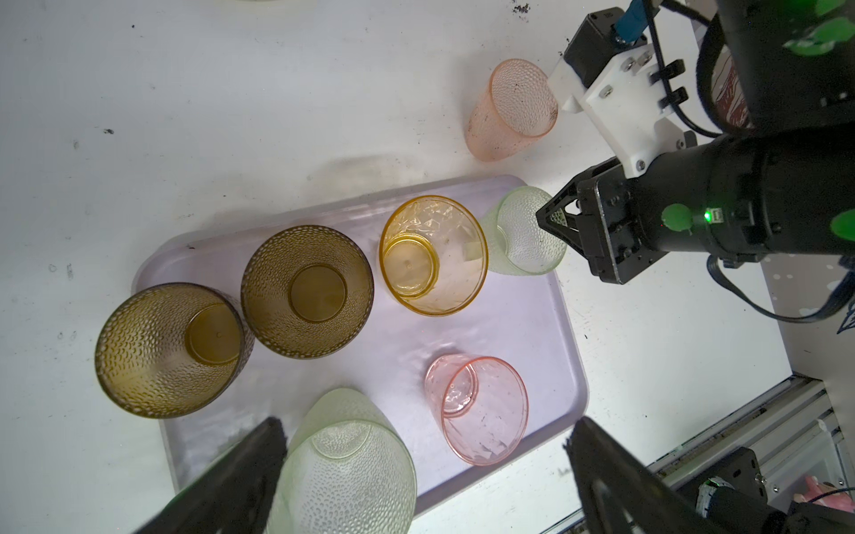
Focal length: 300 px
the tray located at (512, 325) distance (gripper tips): 26 cm
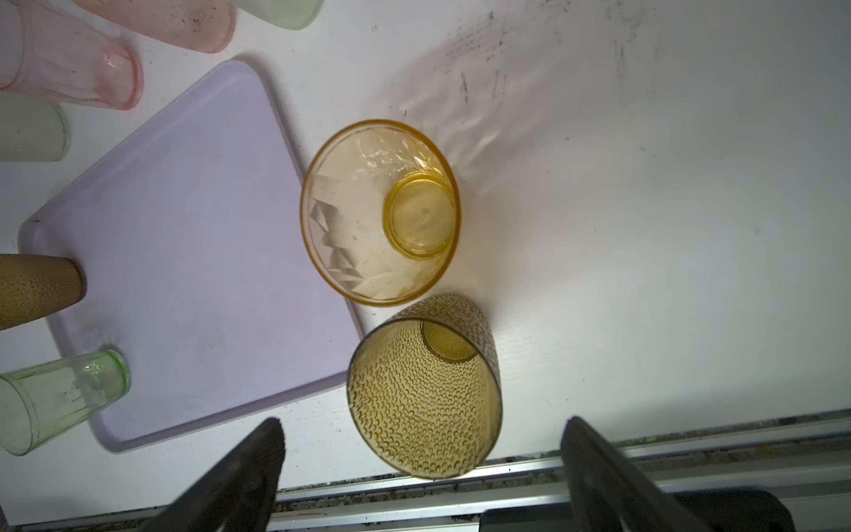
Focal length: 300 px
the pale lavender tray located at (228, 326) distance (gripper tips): 27 cm
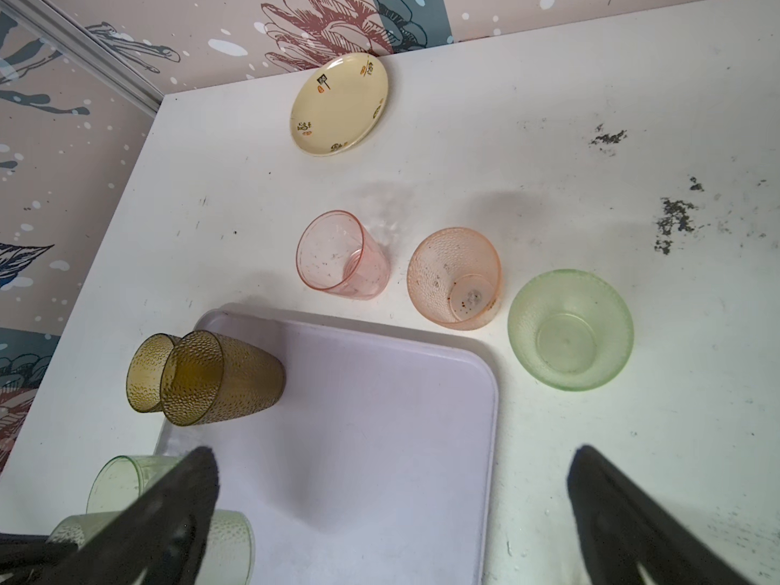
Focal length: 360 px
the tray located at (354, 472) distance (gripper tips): 28 cm
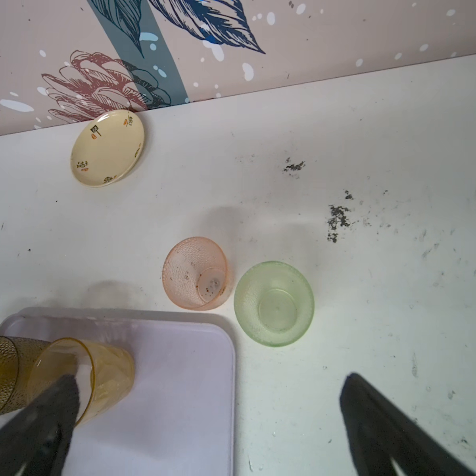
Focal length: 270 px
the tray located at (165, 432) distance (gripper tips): 27 cm
